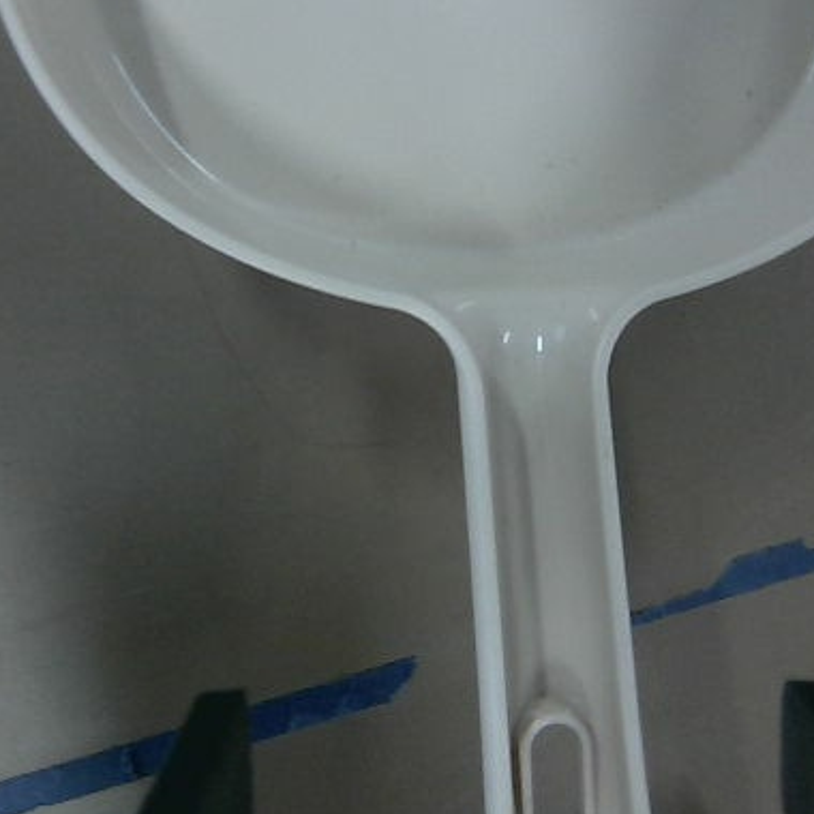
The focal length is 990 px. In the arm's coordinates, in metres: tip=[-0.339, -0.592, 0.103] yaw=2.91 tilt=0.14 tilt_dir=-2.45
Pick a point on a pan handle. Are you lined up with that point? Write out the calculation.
Pan handle: pixel (545, 525)
Spot straight below the gripper: (452, 579)
Offset right in the image ~ 0.017 m
Offset up in the image ~ 0.021 m
Image right, in the arm's axes = (cos(yaw), sin(yaw)) = (cos(2.91), sin(2.91)) = (-0.973, 0.230)
Image up, in the arm's axes = (-sin(yaw), cos(yaw)) = (-0.230, -0.973)
Move = offset right * image right + offset up * image up = 0.017 * (-0.973, 0.230) + 0.021 * (-0.230, -0.973) = (-0.021, -0.017) m
New position = tip + move = (-0.339, -0.592) + (-0.021, -0.017) = (-0.360, -0.609) m
Distance to move = sqrt((-0.021)**2 + (-0.017)**2) = 0.027 m
Lined up (within 0.02 m)? 0.027 >= 0.02, so no
